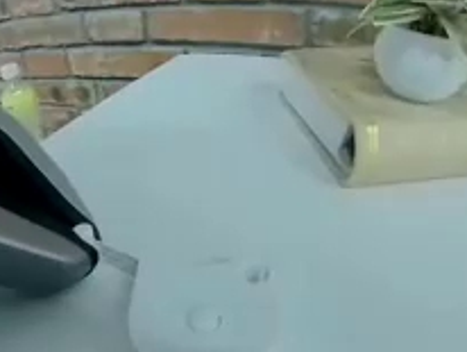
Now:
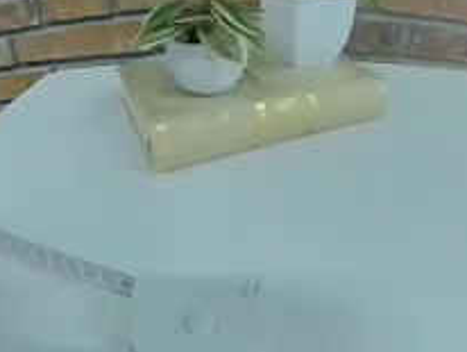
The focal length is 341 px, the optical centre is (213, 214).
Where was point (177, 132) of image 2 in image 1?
[386, 140]
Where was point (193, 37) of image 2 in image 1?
[434, 27]
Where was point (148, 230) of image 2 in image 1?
[349, 261]
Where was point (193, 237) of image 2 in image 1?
[410, 282]
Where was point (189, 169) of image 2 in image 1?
[383, 188]
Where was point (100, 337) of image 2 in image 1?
out of view
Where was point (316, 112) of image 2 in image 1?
out of view
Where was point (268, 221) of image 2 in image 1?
out of view
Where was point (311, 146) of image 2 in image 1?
out of view
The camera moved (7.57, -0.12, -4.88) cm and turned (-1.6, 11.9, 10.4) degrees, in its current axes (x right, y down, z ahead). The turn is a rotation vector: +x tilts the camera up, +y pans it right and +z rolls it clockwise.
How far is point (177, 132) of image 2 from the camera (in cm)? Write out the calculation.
In image 1: (386, 140)
Lens distortion: too large to triangulate
Depth by eye: about 24.0 cm
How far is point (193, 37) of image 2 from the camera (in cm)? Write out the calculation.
In image 1: (434, 27)
Lens distortion: too large to triangulate
Depth by eye: about 22.1 cm
